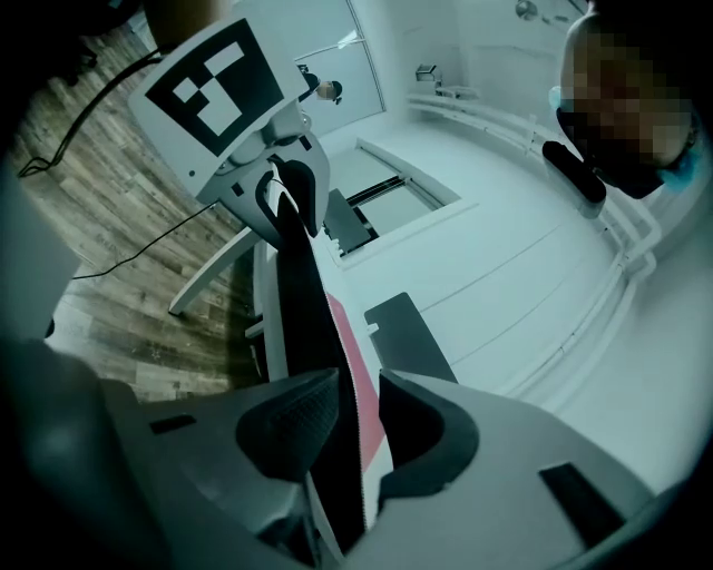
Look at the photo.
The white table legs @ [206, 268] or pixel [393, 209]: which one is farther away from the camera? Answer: Pixel [393, 209]
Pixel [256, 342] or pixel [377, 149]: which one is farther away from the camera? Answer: Pixel [377, 149]
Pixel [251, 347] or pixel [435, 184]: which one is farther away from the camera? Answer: Pixel [435, 184]
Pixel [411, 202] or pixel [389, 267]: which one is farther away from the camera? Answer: Pixel [411, 202]
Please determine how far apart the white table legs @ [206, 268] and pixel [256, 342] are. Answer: 0.75 meters
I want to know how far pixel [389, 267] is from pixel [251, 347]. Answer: 1.12 meters
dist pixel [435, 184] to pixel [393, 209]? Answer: 0.47 meters
